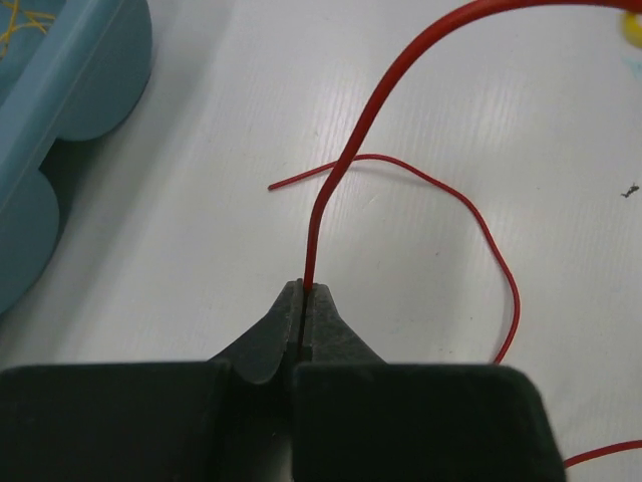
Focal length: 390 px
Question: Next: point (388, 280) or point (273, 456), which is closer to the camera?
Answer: Point (273, 456)

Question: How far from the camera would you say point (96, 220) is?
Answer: ~0.250 m

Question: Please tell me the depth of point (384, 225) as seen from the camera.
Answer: ~0.241 m

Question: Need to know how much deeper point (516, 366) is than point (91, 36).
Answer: ~0.048 m

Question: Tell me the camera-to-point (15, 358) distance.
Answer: ~0.236 m

